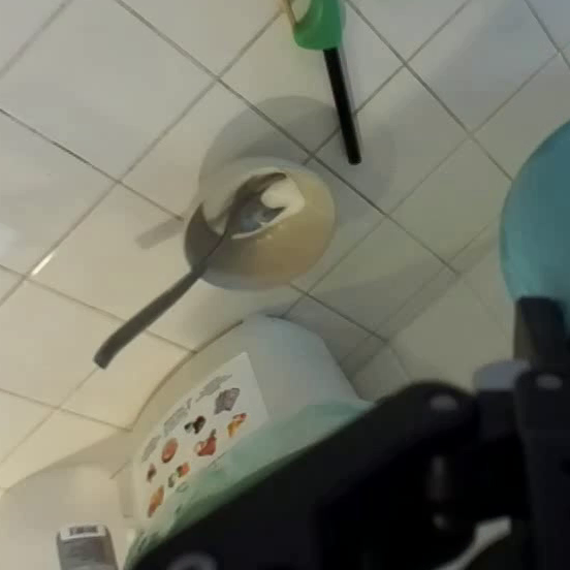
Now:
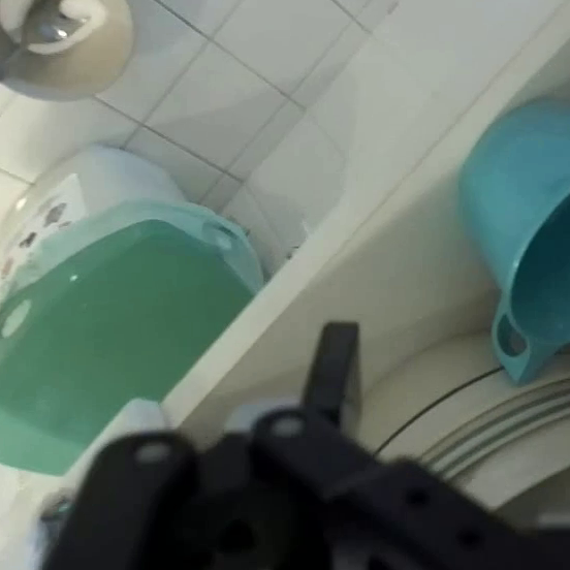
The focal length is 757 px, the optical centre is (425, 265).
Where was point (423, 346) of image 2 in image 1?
out of view
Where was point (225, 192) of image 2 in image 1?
[369, 350]
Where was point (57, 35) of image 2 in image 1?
[257, 225]
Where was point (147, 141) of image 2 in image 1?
[306, 309]
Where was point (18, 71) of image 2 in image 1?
[216, 264]
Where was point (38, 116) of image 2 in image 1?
[216, 293]
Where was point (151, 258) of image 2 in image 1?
hidden
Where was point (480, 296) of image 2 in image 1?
out of view
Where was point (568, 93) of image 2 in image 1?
out of view
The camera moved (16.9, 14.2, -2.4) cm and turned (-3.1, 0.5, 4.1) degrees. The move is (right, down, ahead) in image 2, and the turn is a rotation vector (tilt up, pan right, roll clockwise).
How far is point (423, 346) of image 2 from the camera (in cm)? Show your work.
Match in image 1: out of view, so can't triangulate
Depth ≈ 37.8 cm
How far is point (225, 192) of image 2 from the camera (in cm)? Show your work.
Match in image 1: (369, 350)
Lens distortion: small
Corrected for the turn = (369, 350) rotated by (3.1, -0.5, -4.1) degrees = (367, 313)
Shift in x = 367 - 225 = 142 px
Pixels from centre = 367 - 425 = -58 px
Depth = (focal length × move right - pixels from centre × move ahead) / shift = (757 × 16.9 - (-58) × (-2.4)) / 142 = (12793.3 - 139.2) / 142 = 12654.1 / 142 = 89.1 cm
